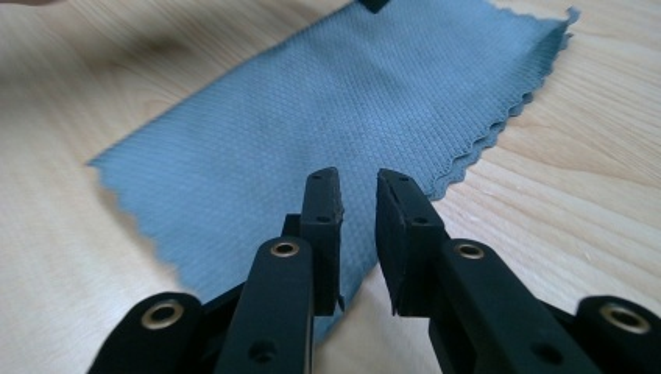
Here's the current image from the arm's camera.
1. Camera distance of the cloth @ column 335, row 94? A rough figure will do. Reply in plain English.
182 mm from the camera.
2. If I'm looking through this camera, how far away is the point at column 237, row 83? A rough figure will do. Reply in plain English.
I'd estimate 186 mm.
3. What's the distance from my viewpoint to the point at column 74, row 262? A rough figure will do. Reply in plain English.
The camera is 135 mm from the point at column 74, row 262.
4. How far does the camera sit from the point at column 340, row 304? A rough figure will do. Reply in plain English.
Looks like 121 mm.
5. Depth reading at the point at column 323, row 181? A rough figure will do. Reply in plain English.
About 90 mm from the camera.
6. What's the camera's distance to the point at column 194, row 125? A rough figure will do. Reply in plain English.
172 mm from the camera.
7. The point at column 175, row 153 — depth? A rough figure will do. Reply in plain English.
That's 163 mm.
